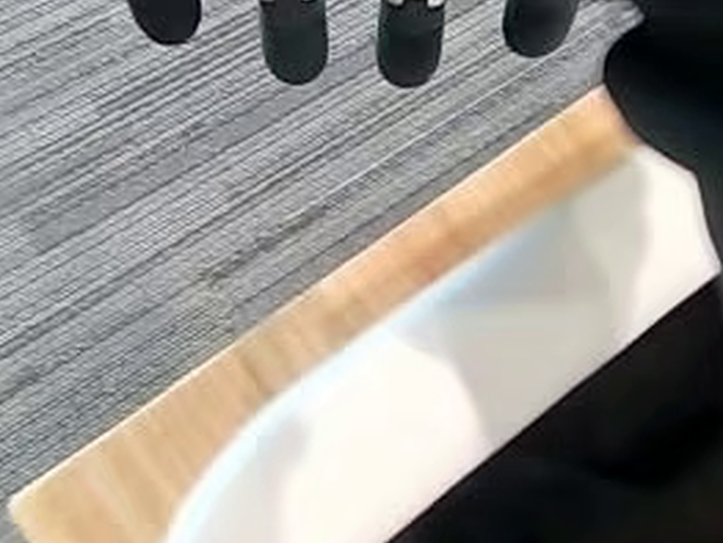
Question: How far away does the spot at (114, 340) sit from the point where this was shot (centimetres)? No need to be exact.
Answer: About 61 centimetres.

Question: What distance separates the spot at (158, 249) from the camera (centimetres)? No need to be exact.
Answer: About 63 centimetres.

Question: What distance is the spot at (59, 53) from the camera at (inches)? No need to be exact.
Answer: About 25 inches.

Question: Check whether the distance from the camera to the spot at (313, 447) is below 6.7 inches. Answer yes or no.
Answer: Yes.

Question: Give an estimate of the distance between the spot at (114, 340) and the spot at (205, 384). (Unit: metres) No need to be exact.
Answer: About 0.44 metres.

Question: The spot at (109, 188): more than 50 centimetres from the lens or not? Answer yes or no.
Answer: Yes.

